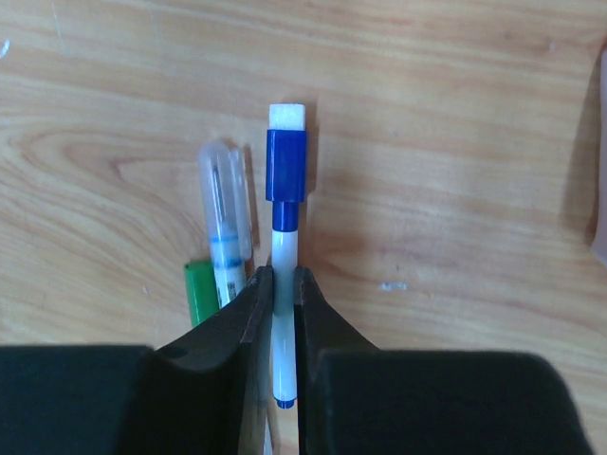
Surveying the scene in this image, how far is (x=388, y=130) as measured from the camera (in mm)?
137

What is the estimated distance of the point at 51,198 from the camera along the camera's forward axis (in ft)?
0.516

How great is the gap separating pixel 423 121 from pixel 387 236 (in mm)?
41

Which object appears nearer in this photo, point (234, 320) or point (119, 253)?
point (234, 320)

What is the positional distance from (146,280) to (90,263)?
0.024 meters

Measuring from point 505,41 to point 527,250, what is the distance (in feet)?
0.227

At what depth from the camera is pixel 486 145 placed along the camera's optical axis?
0.440ft

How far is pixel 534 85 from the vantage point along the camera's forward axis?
0.128 m

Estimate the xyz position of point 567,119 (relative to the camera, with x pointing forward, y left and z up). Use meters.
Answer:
(0.130, -0.085, 0.034)

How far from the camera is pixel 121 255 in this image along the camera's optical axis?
0.159 metres

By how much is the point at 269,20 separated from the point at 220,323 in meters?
0.099

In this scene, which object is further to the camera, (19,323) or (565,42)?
(19,323)

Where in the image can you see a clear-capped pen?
(224,218)

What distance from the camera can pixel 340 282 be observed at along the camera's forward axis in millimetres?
151

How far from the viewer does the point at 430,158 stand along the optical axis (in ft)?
0.450

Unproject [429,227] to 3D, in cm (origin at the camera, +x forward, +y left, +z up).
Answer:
(14.3, -4.4, 0.0)

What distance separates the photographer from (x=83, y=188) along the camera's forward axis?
155mm

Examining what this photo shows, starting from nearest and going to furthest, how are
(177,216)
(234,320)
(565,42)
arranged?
1. (234,320)
2. (565,42)
3. (177,216)
